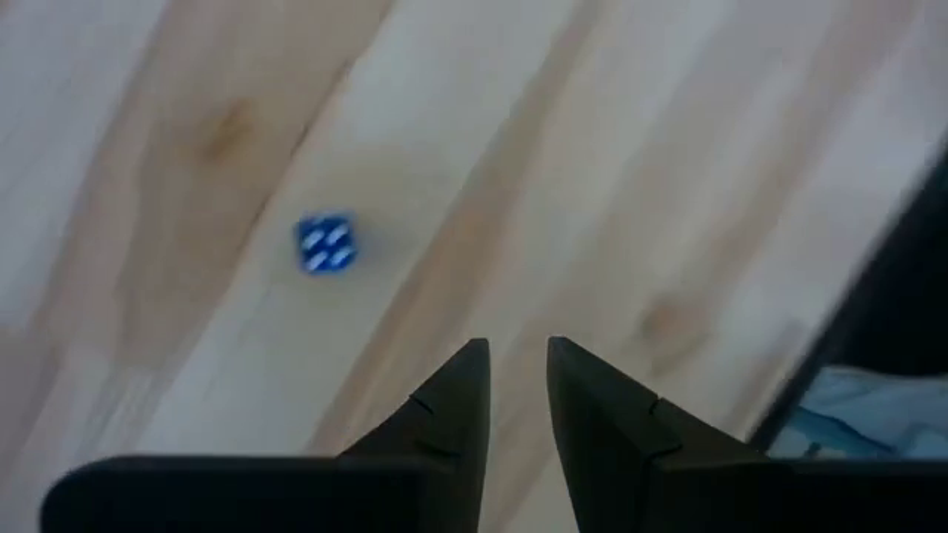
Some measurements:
How wide is the small blue die at (326, 245), for grasping purposes? Measure in millimetres. Roughly 15 millimeters.
How far off is the small blue die at (326, 245) from whoever took this picture? Measure in millimetres. Roughly 137 millimeters.
